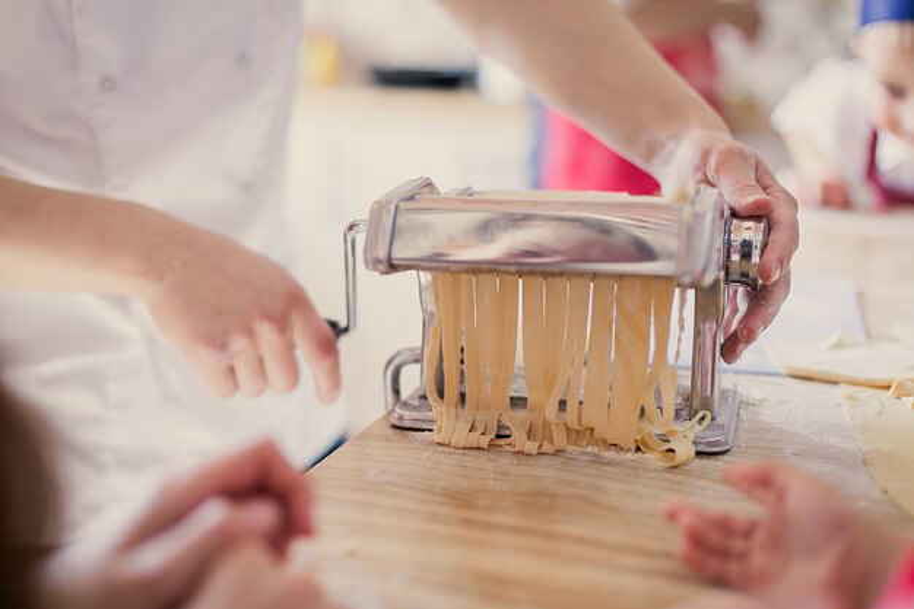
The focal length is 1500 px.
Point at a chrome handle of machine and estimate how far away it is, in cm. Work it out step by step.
Position in the image: (349, 276)
Opposite edges: (342, 335), (355, 221)
Size in pixels = √((355 - 342)² + (335 - 221)²) = 115 px
Real size ≈ 6.8 cm
Depth = focal length × real size / size in pixels = 1500 × 6.8 / 115 = 88.7 cm
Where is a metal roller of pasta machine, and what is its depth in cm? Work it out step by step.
Position in the image: (567, 249)
Opposite edges: (348, 244), (759, 284)
Size in pixels = √((759 - 348)² + (284 - 244)²) = 413 px
Real size ≈ 23.2 cm
Depth = focal length × real size / size in pixels = 1500 × 23.2 / 413 = 84.3 cm
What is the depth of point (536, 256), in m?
0.832
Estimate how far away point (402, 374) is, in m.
0.976
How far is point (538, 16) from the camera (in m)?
1.169
